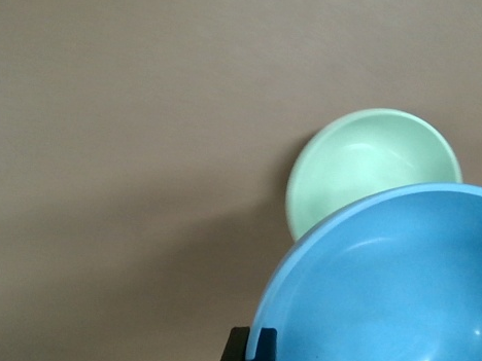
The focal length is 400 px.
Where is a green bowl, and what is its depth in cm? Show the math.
Position in the image: (372, 151)
Edge pixels: (287, 189), (441, 135)
Size in the image = sqrt((441 - 287)^2 + (189 - 135)^2) = 163 px
Real size ≈ 12.3 cm
Distance from the camera = focal length * real size / size in the image = 400 * 12.3 / 163 = 30.2 cm
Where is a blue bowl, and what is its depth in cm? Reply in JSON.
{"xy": [434, 295], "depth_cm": 17.7}
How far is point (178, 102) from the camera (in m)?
0.314
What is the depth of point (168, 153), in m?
0.321
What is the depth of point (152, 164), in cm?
32.1
